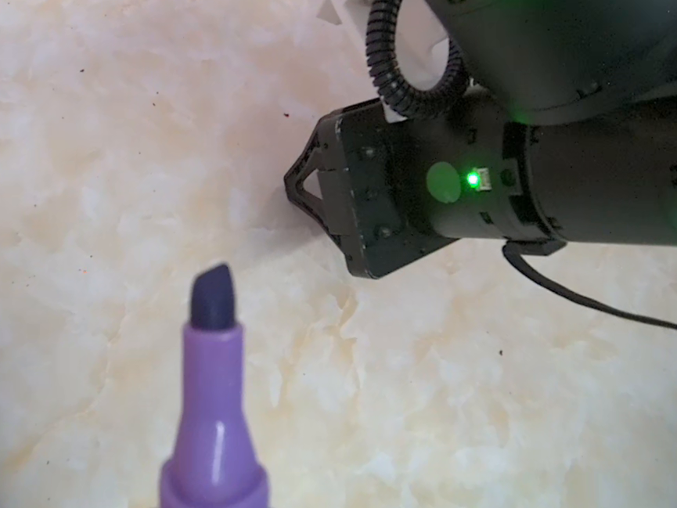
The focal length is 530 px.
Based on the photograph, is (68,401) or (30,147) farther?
(30,147)

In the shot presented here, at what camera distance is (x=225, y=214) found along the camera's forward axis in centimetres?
29.4

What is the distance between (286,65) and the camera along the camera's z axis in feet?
1.185

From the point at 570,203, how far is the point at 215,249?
0.169m

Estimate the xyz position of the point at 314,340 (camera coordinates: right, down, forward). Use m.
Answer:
(-0.016, 0.043, 0.291)

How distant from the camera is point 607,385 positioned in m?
0.378

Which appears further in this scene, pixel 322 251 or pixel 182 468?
pixel 322 251

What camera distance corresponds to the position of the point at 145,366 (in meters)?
0.242

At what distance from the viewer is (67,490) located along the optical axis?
0.207m

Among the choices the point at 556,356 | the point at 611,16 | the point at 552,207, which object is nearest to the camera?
the point at 611,16

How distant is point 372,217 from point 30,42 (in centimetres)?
22.3

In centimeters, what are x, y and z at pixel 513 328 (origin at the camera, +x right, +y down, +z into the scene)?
(10.0, 4.2, 36.1)

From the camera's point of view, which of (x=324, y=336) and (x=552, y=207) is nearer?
(x=552, y=207)

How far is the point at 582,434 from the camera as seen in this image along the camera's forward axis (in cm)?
35.4

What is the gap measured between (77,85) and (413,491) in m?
0.276

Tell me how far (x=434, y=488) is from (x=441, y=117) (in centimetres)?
17.8

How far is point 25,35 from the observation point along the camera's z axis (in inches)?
10.82

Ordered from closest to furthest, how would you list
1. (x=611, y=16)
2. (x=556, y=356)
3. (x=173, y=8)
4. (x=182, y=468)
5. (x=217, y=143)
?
(x=182, y=468), (x=611, y=16), (x=217, y=143), (x=173, y=8), (x=556, y=356)

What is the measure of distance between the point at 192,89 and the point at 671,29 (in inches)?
9.73

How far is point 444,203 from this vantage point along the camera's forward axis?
8.55 inches

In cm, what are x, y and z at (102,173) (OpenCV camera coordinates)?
(-13.0, -4.2, 26.7)

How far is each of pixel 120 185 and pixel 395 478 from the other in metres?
0.203

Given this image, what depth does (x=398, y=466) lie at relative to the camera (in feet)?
0.941
